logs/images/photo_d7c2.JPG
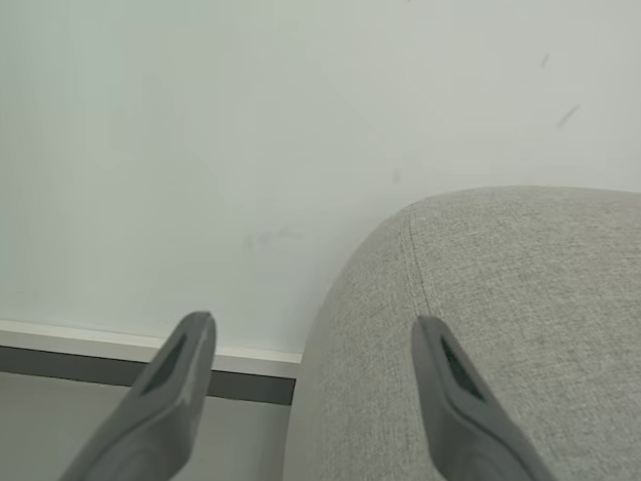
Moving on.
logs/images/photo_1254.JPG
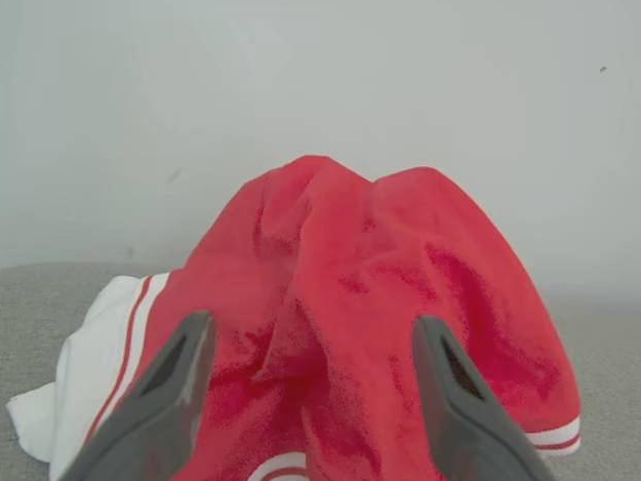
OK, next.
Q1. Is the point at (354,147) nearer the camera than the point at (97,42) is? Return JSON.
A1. {"value": false}

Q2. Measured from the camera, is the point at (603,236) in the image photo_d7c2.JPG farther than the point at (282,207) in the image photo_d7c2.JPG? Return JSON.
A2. {"value": false}

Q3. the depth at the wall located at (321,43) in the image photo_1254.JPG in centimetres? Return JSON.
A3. {"value_cm": 40.1}

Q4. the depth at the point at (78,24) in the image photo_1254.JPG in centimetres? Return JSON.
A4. {"value_cm": 36.6}

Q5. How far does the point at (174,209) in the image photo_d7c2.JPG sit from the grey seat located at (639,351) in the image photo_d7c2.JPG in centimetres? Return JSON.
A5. {"value_cm": 37.7}

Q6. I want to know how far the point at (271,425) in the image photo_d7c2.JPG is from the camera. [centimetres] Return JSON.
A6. {"value_cm": 51.5}

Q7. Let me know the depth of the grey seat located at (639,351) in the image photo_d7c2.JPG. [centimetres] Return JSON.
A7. {"value_cm": 14.0}

